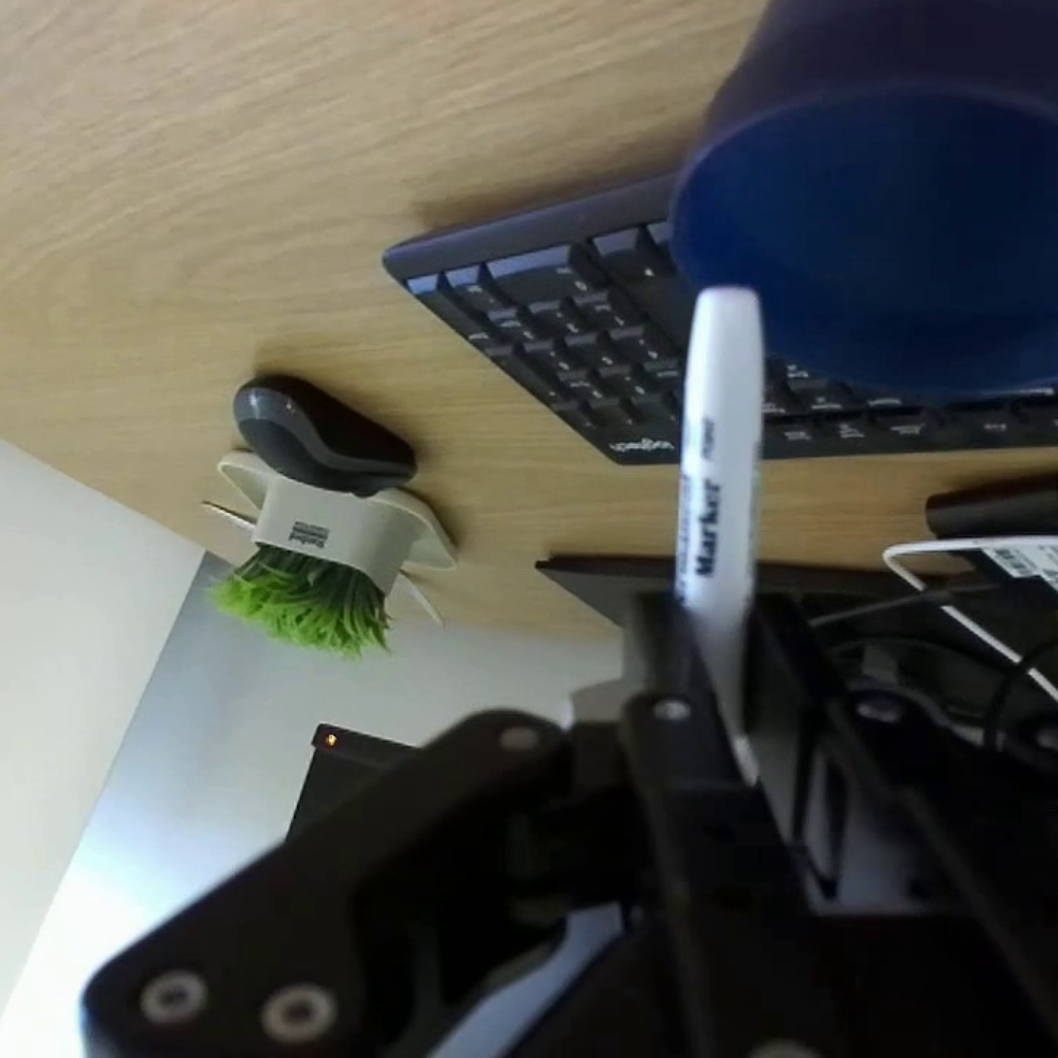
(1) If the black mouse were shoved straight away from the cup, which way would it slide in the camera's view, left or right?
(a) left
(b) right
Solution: (a) left
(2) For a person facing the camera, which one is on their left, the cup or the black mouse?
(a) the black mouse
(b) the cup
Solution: (b) the cup
